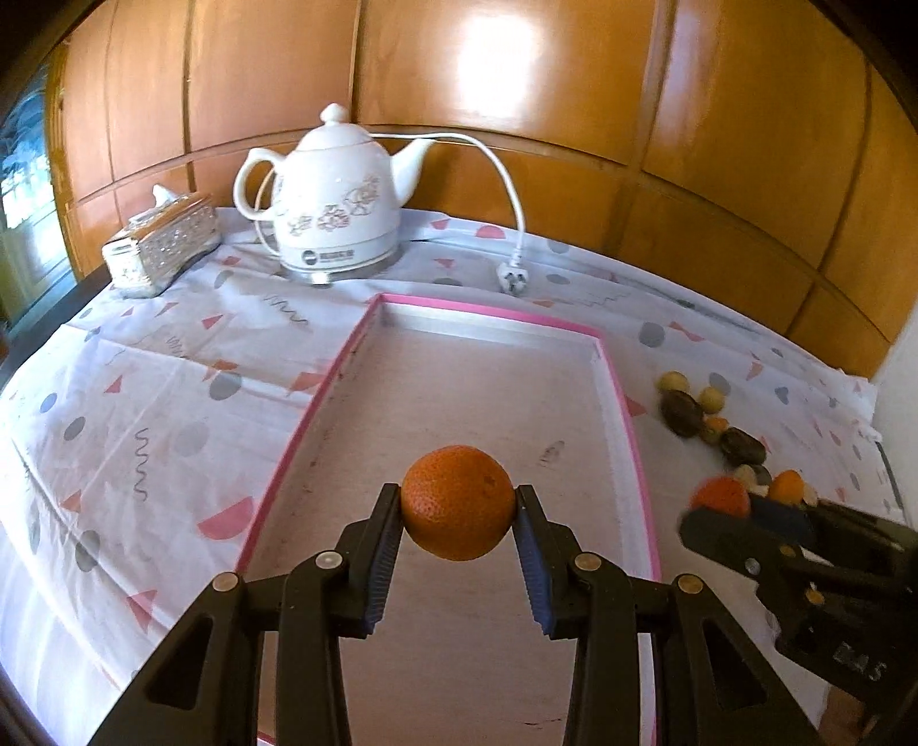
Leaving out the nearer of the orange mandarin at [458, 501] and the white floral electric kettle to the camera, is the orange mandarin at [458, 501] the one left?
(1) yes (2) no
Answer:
(2) no
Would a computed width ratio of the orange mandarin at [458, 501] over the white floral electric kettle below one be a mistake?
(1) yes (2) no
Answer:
(2) no
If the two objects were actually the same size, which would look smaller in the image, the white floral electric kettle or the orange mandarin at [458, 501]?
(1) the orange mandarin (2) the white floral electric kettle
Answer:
(2) the white floral electric kettle
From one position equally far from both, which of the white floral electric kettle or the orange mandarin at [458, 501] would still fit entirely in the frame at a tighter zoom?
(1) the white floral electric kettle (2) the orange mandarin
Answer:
(2) the orange mandarin
